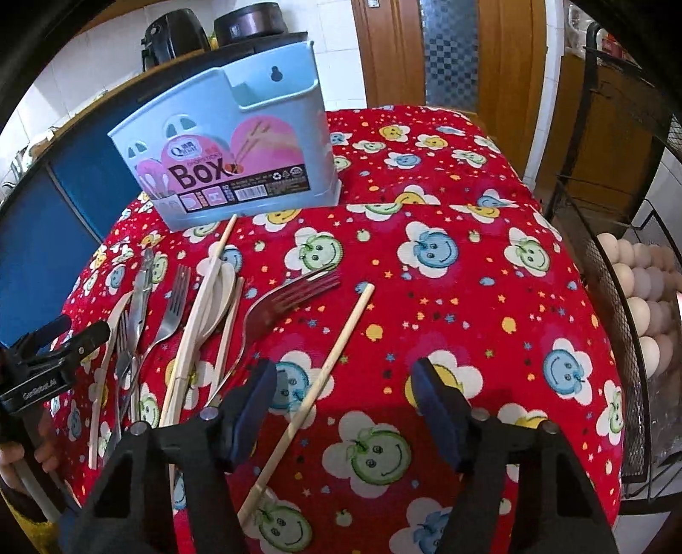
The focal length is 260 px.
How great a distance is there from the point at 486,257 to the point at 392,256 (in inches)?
2.45

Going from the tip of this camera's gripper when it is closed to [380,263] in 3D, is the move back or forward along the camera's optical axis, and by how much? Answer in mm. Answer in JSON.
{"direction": "forward", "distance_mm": 29}

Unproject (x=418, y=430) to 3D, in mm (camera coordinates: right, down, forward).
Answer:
(34, 60, 103)

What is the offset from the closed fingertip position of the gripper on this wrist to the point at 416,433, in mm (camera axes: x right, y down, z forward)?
(32, 25, -27)

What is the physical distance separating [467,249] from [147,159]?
10.21 inches

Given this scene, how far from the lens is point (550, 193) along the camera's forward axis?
2.504 ft

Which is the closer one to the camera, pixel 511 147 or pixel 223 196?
pixel 223 196

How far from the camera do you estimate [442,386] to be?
0.288ft

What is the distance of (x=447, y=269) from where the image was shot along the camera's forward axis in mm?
148

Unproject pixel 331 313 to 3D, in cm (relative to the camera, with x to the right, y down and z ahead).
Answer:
(-0.6, 1.0, 14.7)

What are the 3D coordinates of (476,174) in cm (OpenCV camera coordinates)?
(13.0, -11.8, 20.8)

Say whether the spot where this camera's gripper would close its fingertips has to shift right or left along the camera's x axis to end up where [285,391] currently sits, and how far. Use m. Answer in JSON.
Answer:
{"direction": "left", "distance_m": 0.030}

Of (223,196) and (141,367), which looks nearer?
(141,367)

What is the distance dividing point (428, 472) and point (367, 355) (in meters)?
0.066

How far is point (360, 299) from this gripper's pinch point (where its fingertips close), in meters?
0.039

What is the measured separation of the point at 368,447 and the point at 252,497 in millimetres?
64

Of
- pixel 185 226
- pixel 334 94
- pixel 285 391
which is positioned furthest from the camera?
pixel 334 94

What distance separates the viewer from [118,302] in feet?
0.594

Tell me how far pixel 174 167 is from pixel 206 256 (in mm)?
82

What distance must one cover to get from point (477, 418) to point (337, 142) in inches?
12.65

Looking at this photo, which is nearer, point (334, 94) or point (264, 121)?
point (264, 121)

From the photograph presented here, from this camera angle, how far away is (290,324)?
148 mm

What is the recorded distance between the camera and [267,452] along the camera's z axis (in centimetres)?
10.8

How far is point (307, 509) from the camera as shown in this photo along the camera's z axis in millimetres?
89

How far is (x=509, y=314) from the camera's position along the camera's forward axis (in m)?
0.123

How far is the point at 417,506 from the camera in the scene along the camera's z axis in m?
0.084

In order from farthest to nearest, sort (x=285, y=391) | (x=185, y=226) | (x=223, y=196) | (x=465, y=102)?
(x=465, y=102)
(x=185, y=226)
(x=223, y=196)
(x=285, y=391)
